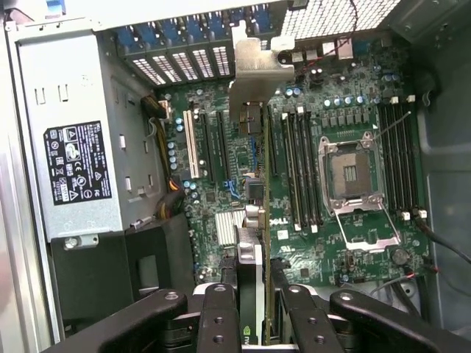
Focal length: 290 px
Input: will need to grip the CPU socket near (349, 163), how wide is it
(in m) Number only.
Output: 0.078
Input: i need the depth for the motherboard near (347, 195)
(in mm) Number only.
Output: 376
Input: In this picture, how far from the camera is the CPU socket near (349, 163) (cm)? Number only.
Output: 37.6
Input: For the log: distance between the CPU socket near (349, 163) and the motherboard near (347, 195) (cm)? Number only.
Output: 4.1
